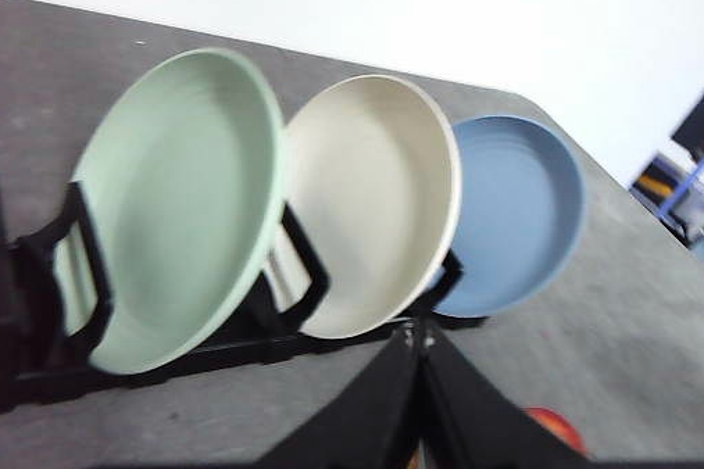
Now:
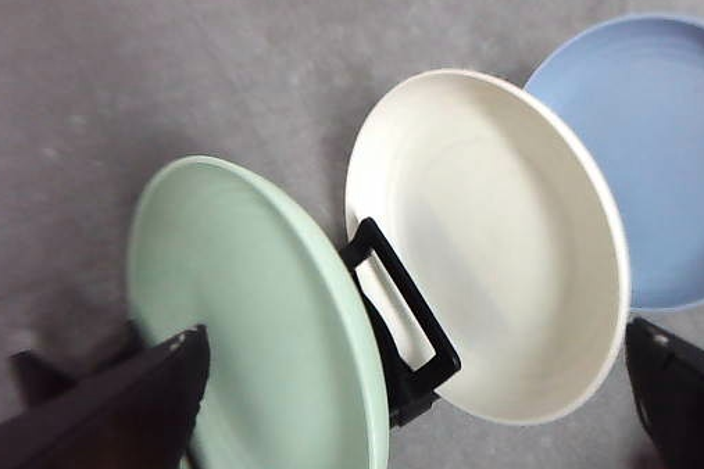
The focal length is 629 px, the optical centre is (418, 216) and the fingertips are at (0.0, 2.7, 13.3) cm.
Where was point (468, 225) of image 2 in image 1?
[353, 202]
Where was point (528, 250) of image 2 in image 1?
[393, 219]
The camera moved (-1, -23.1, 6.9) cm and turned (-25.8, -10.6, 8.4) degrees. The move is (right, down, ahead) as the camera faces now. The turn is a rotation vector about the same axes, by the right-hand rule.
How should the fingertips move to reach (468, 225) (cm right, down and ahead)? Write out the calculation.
Same point in image 1: (353, 202)
Lens distortion: small
With the camera's turn undone = (353, 202) rotated by (25.8, 10.6, -8.4) degrees = (446, -103)
Parallax in y = -103 - 225 = -328 px
Pixels from centre = -103 - 216 = -319 px
Depth = (focal length * move down - pixels from centre * move ahead) / parallax = (629 * (-23.1) - (-319) * 6.9) / (-328) = (-14529.9 - (-2201.1)) / (-328) = -12328.8 / (-328) = 37.6 cm
Right of the camera = (x - centre x) * depth / focal length = (468 - 418) * 37.6 / 629 = 3.0 cm
Down from the camera = (y - centre y) * depth / focal length = (225 - 216) * 37.6 / 629 = 0.5 cm
From the fingertips = (right, down, depth) - fingertips = (3.0, 0.5, 37.6) - (0.0, 2.7, 13.3) = (3.0, -2.2, 24.3) cm
Between the fingers? no
